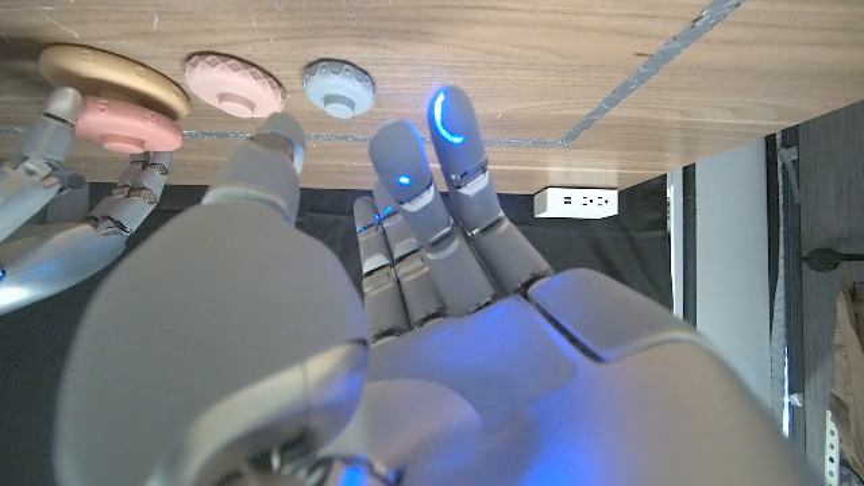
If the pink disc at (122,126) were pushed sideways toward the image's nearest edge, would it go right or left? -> left
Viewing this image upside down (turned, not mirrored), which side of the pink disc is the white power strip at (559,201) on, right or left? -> left
